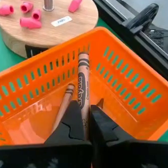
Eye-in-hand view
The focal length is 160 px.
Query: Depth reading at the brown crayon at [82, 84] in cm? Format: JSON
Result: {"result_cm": 10.6}
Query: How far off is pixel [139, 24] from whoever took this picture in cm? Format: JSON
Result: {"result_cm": 24.9}
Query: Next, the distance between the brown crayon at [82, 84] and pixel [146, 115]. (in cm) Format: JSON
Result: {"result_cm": 10.1}
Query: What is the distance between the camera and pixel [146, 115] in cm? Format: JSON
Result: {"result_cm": 17.6}
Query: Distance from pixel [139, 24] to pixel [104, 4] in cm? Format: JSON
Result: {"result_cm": 6.9}
